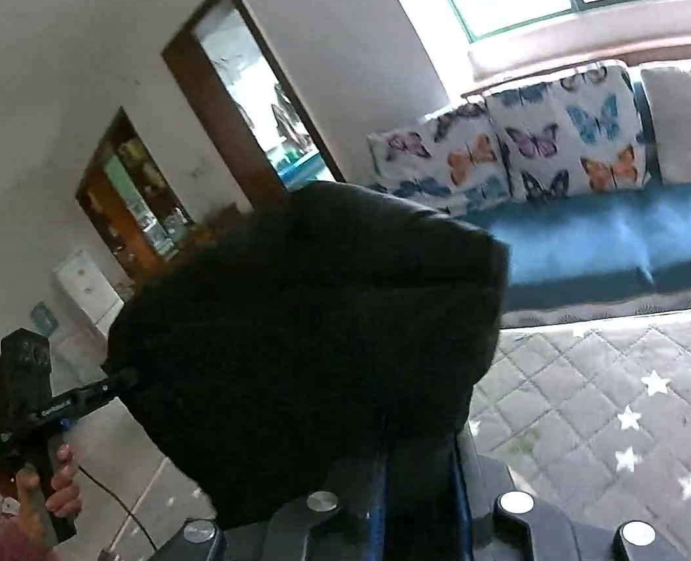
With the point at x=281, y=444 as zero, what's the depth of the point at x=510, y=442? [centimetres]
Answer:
The point at x=510, y=442 is farther by 21.3 cm.
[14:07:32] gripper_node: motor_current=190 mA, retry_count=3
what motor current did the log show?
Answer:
190 mA
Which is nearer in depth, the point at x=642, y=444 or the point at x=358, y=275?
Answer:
It looks like the point at x=358, y=275 is nearer.
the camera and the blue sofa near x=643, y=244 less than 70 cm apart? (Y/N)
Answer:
N.
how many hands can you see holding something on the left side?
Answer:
one hand
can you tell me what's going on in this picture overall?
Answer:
it's a tilted view of a living space, with a big piece of black fabric held up in front of the camera. behind it there's a seat with patterned cushions under a window, a quilted surface with white stars and a doorway. someone at the left edge is gripping a black handheld device.
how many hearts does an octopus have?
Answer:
three
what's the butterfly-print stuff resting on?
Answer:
the butterfly cushions are resting on the blue sofa.
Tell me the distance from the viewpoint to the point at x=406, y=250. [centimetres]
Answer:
Around 11.0 cm.
